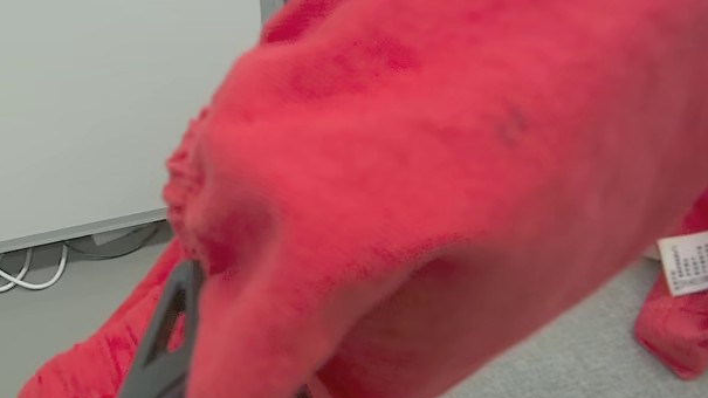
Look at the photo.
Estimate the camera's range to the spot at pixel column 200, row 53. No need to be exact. ~71 centimeters
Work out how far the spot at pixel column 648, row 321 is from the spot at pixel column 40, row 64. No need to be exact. ~66 centimeters
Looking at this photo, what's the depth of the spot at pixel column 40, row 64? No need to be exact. ~64 centimeters
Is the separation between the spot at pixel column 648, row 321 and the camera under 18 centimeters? No
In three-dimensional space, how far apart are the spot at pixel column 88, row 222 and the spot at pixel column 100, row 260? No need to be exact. ~8 centimeters
